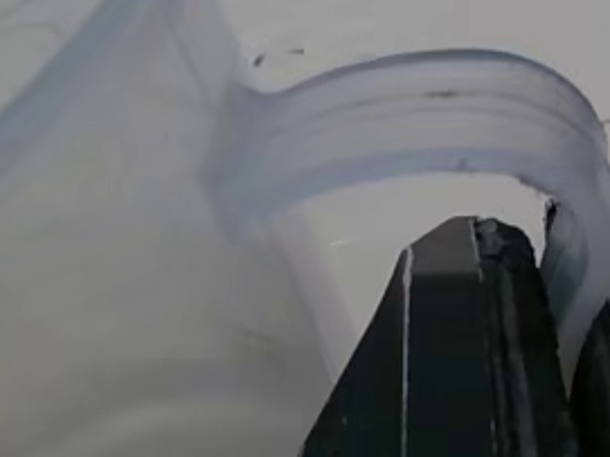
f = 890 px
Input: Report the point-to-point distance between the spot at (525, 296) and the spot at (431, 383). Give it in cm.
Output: 1.2 centimetres
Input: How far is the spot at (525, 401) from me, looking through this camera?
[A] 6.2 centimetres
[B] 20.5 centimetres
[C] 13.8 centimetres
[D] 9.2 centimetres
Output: A
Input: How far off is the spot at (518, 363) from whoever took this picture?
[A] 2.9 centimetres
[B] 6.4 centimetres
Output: B
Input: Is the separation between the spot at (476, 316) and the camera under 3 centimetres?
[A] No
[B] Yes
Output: A
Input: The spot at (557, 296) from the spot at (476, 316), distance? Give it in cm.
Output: 0.7 centimetres
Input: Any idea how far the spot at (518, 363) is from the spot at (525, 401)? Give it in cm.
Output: 0.3 centimetres
